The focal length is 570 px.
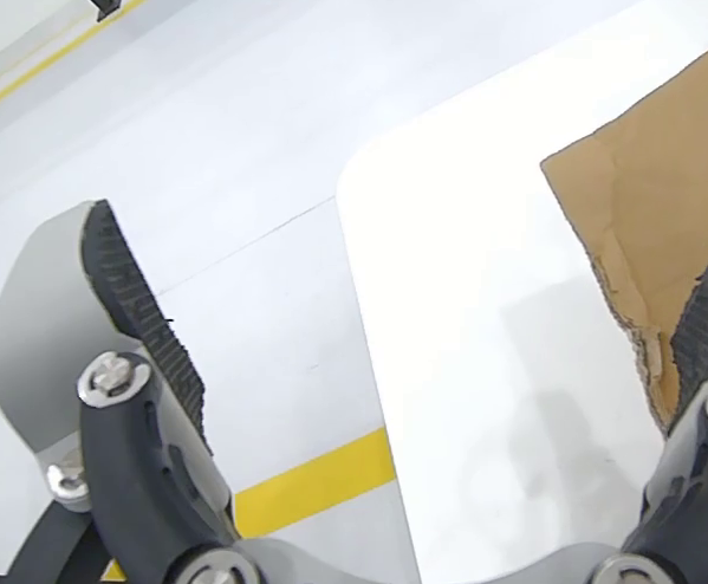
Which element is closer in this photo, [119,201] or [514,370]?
[514,370]

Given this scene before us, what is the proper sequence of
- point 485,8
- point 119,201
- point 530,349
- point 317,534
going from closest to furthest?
point 530,349 < point 317,534 < point 485,8 < point 119,201

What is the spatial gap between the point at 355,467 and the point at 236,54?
1.41 meters

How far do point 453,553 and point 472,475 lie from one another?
41 mm

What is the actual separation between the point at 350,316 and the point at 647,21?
88.0cm

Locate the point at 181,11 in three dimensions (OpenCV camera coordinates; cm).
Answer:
(-70.3, -112.9, 223.9)

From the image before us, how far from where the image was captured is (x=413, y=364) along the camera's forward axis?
37.8 centimetres

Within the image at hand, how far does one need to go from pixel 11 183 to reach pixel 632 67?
2370 millimetres

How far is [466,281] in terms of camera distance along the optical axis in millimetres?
388

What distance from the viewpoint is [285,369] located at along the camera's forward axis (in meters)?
1.23

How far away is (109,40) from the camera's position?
95.57 inches

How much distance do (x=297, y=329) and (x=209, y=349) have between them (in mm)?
233

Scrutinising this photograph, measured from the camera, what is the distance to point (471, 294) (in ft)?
1.25

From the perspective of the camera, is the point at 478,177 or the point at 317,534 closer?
the point at 478,177

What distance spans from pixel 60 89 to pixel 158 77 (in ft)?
2.11

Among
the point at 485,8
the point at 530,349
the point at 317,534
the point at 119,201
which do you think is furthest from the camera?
the point at 119,201

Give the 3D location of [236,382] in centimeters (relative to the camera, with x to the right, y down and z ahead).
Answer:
(-24.8, 19.1, 127.9)

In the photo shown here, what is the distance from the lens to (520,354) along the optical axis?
0.34 metres

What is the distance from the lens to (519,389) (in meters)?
0.34

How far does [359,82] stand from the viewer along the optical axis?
1.51 metres

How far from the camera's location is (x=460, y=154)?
0.43m

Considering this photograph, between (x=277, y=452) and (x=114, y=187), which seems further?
(x=114, y=187)

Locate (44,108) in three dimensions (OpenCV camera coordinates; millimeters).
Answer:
(-1293, -764, 2399)
